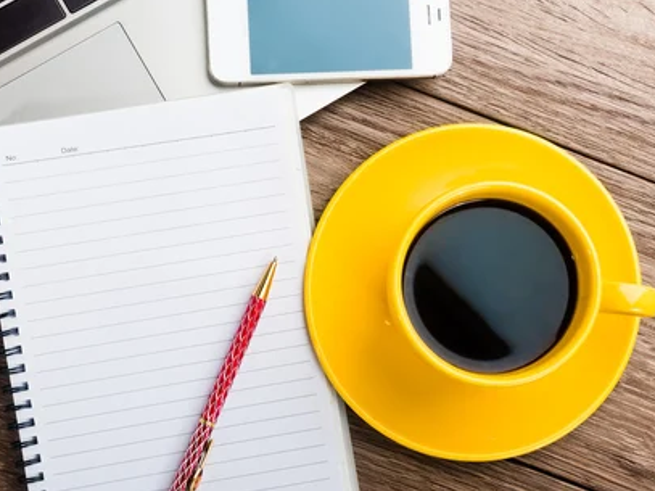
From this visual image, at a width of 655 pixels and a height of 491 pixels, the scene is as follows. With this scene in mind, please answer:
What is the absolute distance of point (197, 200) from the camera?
21.0 inches

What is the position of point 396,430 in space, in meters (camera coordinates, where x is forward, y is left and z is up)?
(0.52, -0.04, -0.12)

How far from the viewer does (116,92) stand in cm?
54

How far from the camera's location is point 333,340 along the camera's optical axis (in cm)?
53

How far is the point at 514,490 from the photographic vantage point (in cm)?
56

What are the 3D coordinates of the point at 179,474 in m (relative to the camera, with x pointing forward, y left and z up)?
(0.52, 0.10, -0.15)

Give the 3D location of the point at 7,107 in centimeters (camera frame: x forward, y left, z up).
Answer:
(52, 21, 9)

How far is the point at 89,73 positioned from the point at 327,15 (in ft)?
0.54

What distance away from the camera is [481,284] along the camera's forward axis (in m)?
0.50

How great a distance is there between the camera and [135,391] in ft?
1.73

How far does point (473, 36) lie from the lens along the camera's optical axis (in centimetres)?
58

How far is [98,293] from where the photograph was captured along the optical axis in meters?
0.52

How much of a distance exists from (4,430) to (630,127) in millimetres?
480

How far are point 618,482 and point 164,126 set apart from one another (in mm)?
392

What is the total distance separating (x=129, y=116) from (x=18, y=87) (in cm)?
8

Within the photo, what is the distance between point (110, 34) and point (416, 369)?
294 millimetres

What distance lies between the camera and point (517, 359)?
19.3 inches

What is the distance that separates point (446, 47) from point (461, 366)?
22 centimetres
